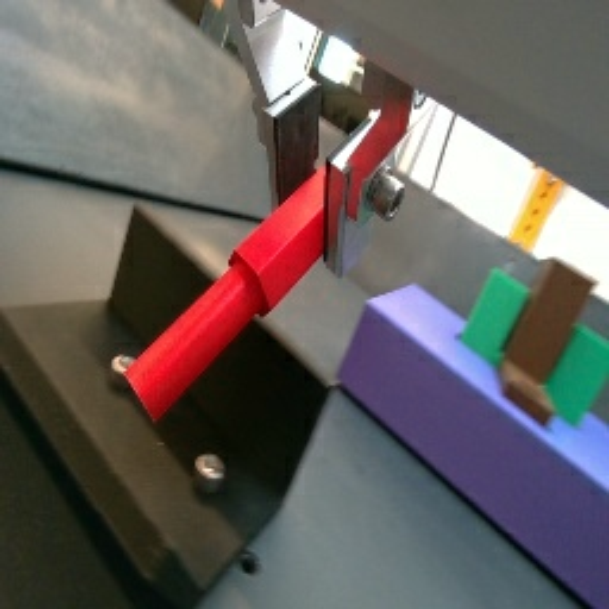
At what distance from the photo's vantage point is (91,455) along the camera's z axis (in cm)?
12.1

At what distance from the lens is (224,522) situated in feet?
0.417

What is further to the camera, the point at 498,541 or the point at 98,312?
the point at 498,541

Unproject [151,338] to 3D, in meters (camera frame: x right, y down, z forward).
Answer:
(-0.070, 0.013, 0.178)

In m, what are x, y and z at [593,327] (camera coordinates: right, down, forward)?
(0.368, 0.022, 0.458)

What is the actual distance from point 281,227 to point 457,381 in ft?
0.523

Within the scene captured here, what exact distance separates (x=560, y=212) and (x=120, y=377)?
2135 millimetres

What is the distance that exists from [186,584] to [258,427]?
0.055 metres

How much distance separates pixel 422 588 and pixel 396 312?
14.3cm

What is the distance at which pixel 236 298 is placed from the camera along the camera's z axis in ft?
0.413

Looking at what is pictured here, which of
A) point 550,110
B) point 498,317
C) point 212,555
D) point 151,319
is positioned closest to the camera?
point 550,110

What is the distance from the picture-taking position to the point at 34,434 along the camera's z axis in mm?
124

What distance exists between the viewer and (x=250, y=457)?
0.508 feet

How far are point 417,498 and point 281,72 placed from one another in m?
0.184

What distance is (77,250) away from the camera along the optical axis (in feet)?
0.749

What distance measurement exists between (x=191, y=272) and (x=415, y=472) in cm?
16.8

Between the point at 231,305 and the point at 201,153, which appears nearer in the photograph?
the point at 231,305

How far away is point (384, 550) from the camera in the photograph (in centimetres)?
16.8

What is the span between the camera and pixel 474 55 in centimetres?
6.0

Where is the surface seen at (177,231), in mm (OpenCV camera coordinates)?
(-113, -51, 347)

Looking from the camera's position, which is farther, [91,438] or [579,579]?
[579,579]

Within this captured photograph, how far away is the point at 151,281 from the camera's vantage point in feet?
0.582

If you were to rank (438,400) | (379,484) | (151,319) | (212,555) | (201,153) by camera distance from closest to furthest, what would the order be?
1. (212,555)
2. (151,319)
3. (379,484)
4. (438,400)
5. (201,153)
